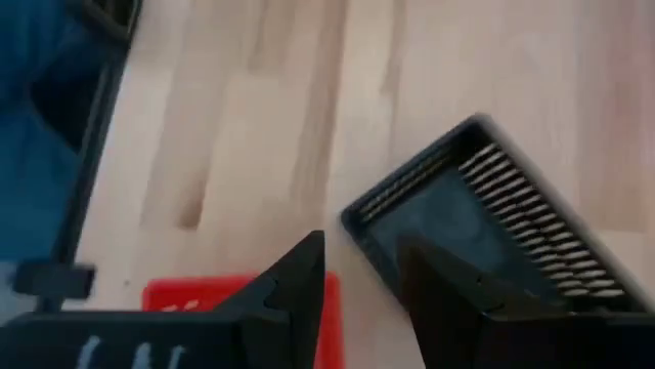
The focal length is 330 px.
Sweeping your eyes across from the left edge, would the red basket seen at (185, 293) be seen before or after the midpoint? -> before
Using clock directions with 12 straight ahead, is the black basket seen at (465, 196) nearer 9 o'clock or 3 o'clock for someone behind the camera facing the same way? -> 3 o'clock
